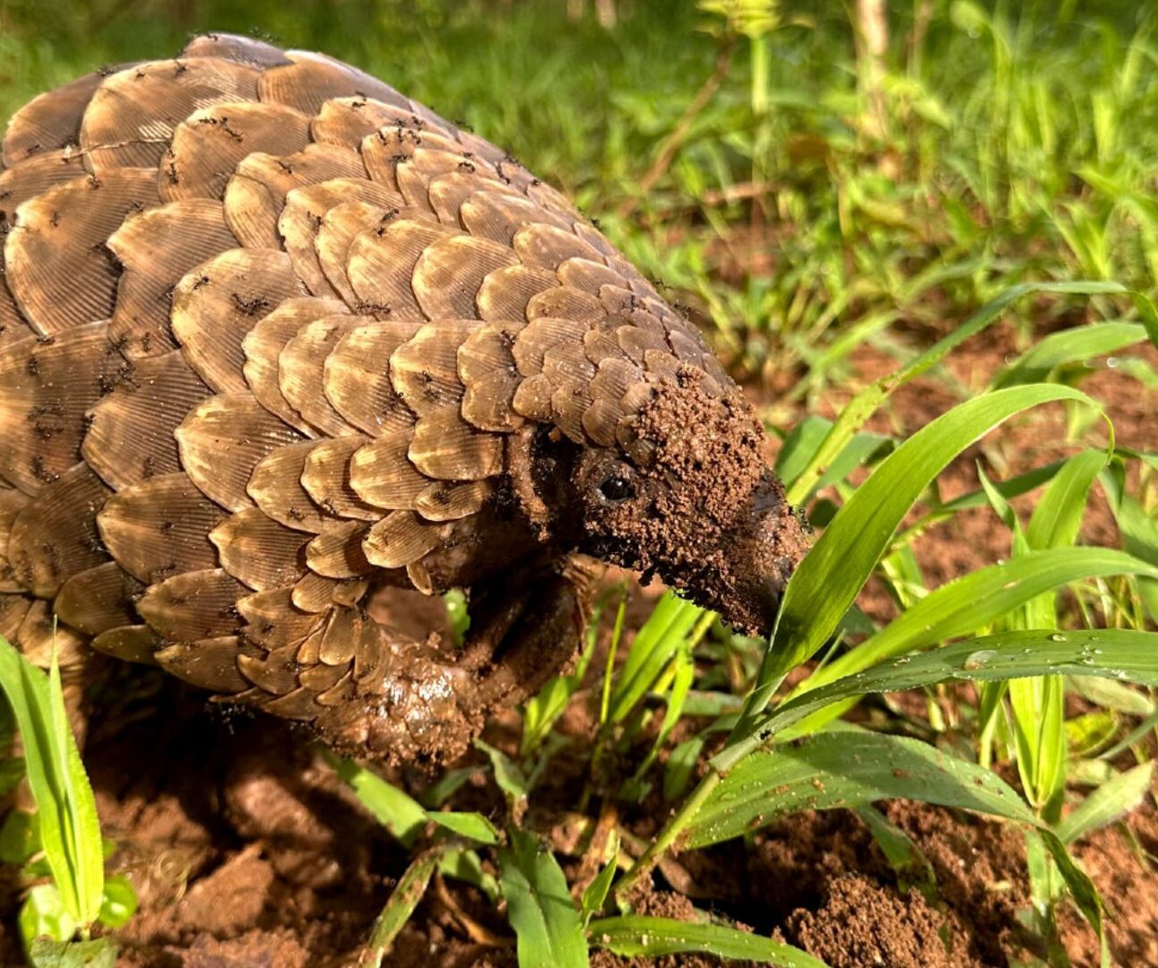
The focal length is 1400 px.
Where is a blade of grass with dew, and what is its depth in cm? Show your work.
Location: (868, 782)
Edge pixels: (729, 773), (1090, 880)
Size in the image = sqrt((1090 - 729)**2 + (880 - 773)**2) = 377 px
Physical size ~ 10.9 cm
Depth = focal length * physical size / size in the image = 1400 * 10.9 / 377 = 40.5 cm
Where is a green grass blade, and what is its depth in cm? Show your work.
Location: (876, 531)
Edge pixels: (737, 732), (1035, 384)
Size in the image = sqrt((1035 - 737)**2 + (732 - 384)**2) = 458 px
Physical size ~ 12.0 cm
Depth = focal length * physical size / size in the image = 1400 * 12.0 / 458 = 36.7 cm
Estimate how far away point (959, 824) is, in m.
0.445
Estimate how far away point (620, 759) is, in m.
0.485
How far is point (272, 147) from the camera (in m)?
0.406
